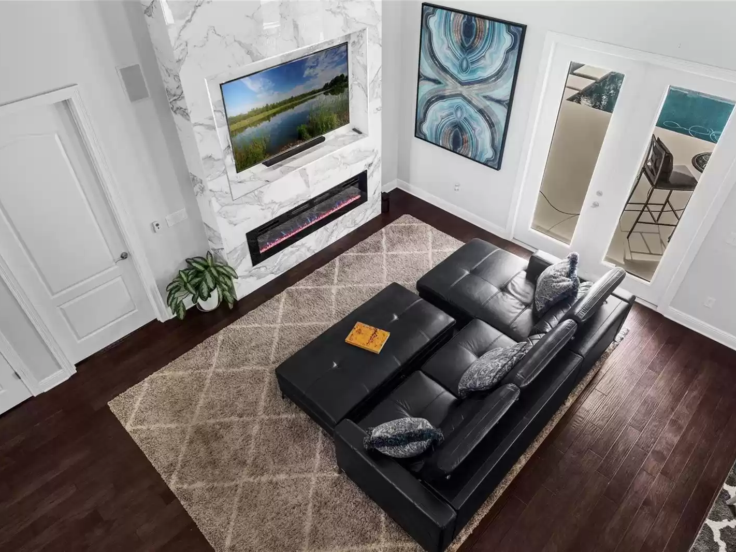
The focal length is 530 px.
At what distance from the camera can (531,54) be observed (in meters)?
5.05

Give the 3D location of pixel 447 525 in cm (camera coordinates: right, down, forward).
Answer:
(47, 149, 313)

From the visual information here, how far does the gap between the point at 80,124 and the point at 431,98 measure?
146 inches

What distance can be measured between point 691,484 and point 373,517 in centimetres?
245

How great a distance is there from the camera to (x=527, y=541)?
146 inches

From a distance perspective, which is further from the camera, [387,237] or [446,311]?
[387,237]

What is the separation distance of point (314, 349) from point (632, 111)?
3.50m

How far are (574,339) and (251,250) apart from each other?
125 inches

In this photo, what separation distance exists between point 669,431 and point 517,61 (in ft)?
11.9

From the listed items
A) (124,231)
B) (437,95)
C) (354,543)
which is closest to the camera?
(354,543)

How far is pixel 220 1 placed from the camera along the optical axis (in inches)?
158

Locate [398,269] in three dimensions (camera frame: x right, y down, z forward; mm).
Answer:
(337, -73, 5883)

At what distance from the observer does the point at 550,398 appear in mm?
3662

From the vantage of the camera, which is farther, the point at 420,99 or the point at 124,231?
the point at 420,99

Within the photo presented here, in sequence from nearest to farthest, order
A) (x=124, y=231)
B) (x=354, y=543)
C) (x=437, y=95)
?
(x=354, y=543), (x=124, y=231), (x=437, y=95)

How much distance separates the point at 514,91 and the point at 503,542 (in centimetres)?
414

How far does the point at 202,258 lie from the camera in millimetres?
5199

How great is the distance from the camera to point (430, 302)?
505 cm

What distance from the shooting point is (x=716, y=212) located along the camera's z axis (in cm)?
449

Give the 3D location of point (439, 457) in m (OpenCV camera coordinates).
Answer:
(0.43, 1.09, 3.16)

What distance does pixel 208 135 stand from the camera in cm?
445

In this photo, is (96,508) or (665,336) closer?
(96,508)

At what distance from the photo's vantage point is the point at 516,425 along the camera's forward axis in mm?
3530
